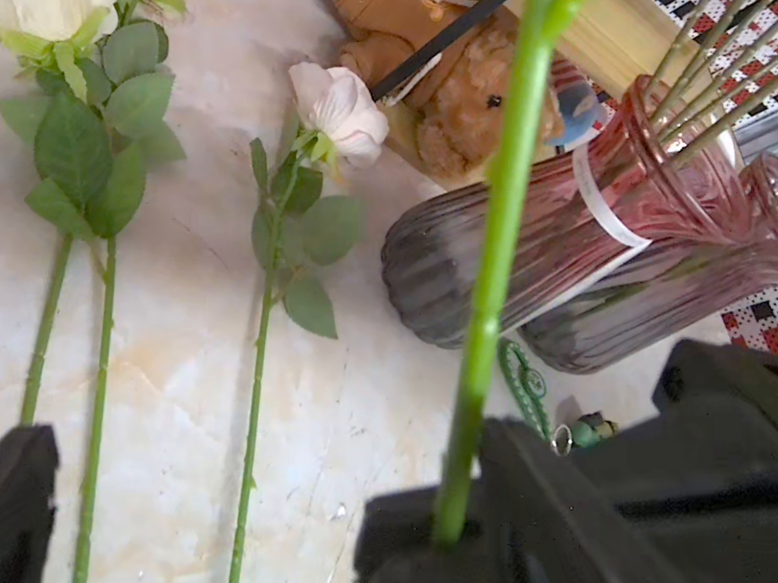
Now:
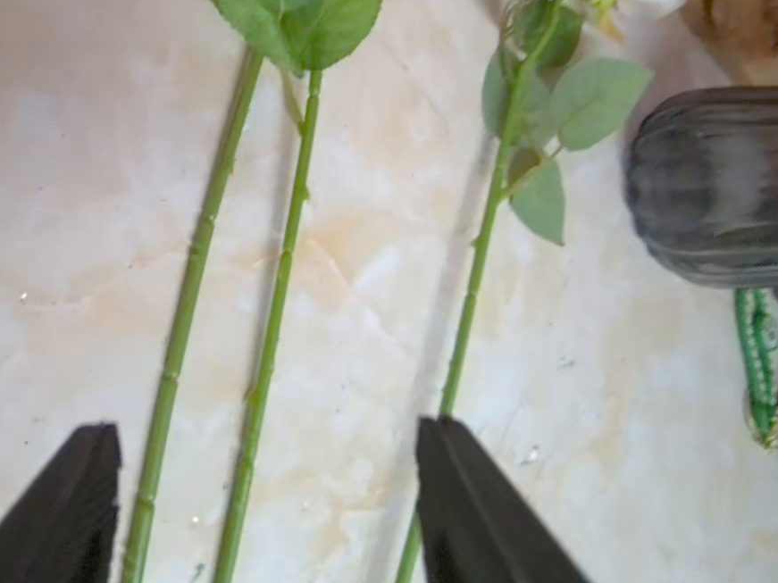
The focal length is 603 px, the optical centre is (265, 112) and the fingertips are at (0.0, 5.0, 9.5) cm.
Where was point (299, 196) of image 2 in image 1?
[109, 328]
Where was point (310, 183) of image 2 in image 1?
[117, 318]
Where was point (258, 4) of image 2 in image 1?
[59, 200]
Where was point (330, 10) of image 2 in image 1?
[113, 195]
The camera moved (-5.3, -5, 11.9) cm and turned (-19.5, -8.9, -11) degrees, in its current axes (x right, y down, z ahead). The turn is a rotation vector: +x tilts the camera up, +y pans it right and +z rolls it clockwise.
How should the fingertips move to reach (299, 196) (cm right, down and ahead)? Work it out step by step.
Match in image 1: (109, 328)
Lens distortion: small, but non-square pixels can throw off triangulation
Depth by eye ~ 23.0 cm
Right of the camera ~ 1.3 cm
Down from the camera ~ 3.0 cm
Offset = (right, down, depth) - fingertips = (1.3, 3.0, 23.0) - (0.0, 5.0, 9.5) = (1.3, -2.0, 13.5) cm
Would the fingertips close on that exact spot? no
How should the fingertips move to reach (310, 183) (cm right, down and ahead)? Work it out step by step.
Match in image 1: (117, 318)
Lens distortion: small
Without the rotation = (117, 318) rotated by (19.5, 8.9, 11) degrees = (204, 83)
Shift in x = 204 - 310 = -106 px
Pixels from centre = 204 - 265 = -61 px
Depth = (focal length * move right - pixels from centre * move ahead) / shift = (603 * (-5.3) - (-61) * 11.9) / (-106) = (-3195.9 - (-725.9)) / (-106) = -2470 / (-106) = 23.3 cm
Right of the camera = (x - centre x) * depth / focal length = (310 - 265) * 23.3 / 603 = 1.7 cm
Down from the camera = (y - centre y) * depth / focal length = (183 - 112) * 23.3 / 603 = 2.7 cm
Offset = (right, down, depth) - fingertips = (1.7, 2.7, 23.3) - (0.0, 5.0, 9.5) = (1.7, -2.3, 13.8) cm
Would the fingertips close on that exact spot? no
